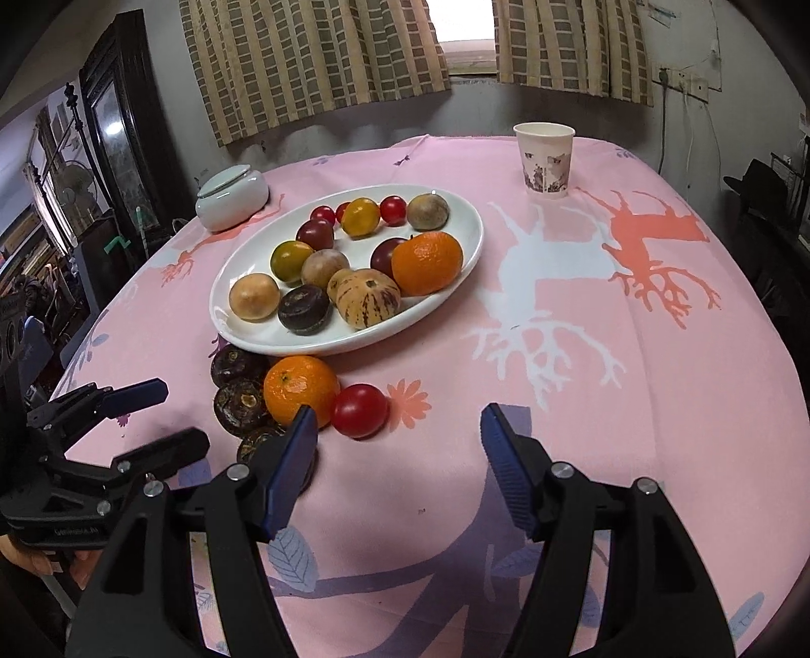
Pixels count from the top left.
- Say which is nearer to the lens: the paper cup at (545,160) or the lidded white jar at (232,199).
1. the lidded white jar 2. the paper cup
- 2. the paper cup
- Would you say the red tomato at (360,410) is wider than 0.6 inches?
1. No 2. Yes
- 2. Yes
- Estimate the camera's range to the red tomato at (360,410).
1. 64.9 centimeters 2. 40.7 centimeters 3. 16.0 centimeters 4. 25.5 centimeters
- 3. 16.0 centimeters
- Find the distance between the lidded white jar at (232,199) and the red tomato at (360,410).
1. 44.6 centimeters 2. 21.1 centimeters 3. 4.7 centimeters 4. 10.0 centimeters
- 1. 44.6 centimeters
